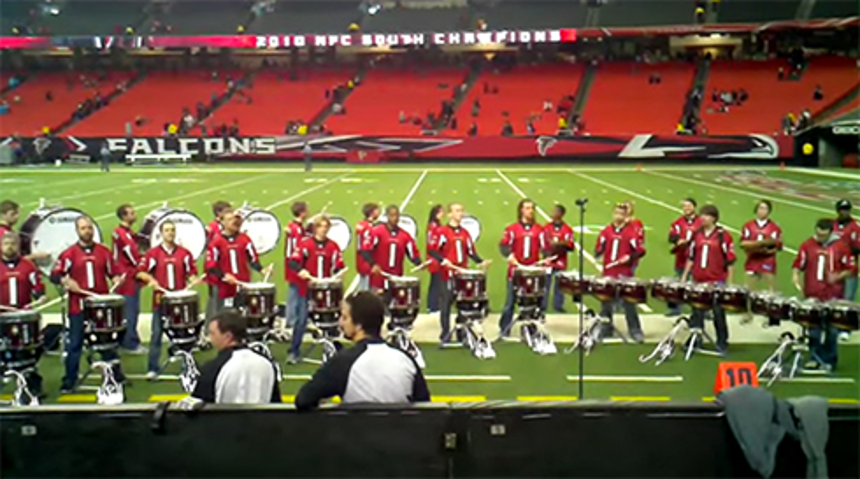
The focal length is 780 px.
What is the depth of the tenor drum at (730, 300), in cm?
825.0
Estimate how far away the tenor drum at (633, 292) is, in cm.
865.6
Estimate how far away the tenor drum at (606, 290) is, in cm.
875.8
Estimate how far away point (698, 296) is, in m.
8.422
